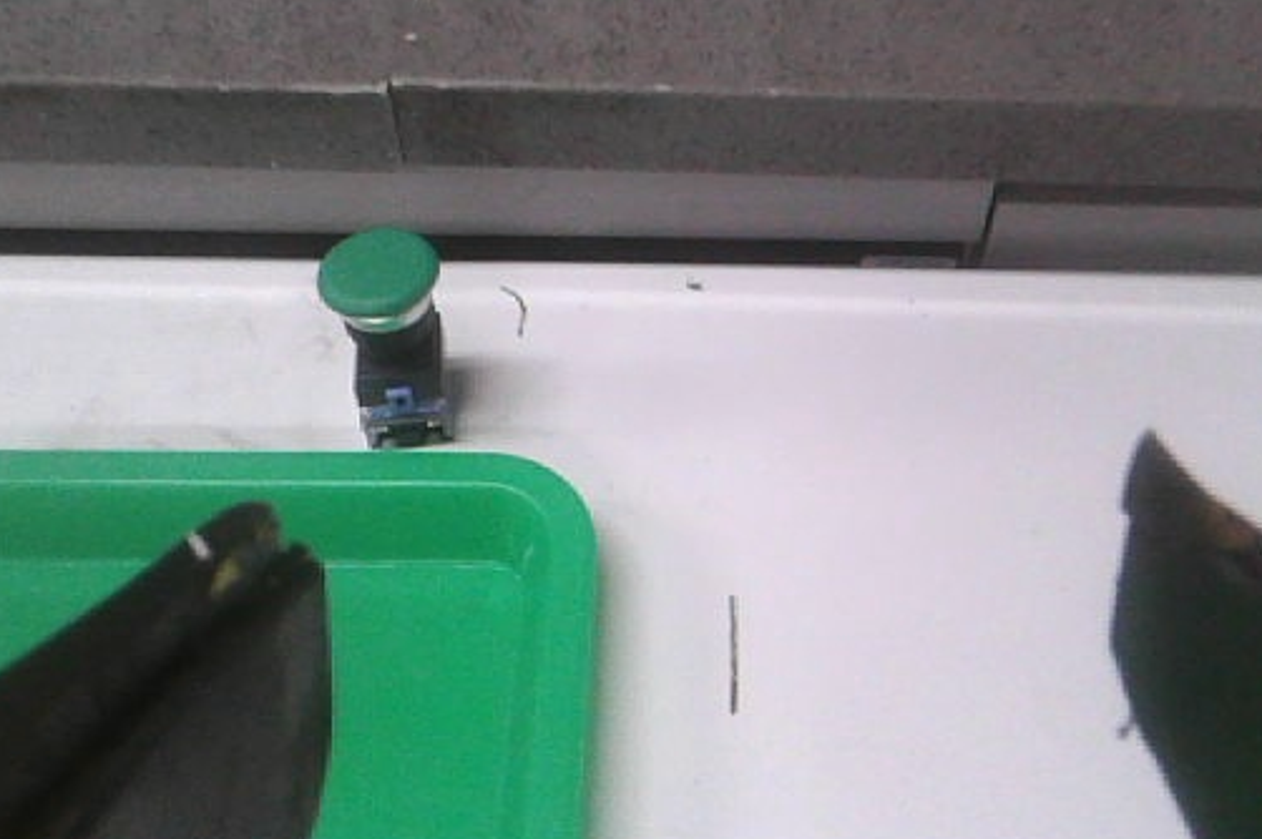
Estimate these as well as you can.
[request] How wide is the green button, so I know how far to open the claw in centimetres?
[reply] 3.6 centimeters
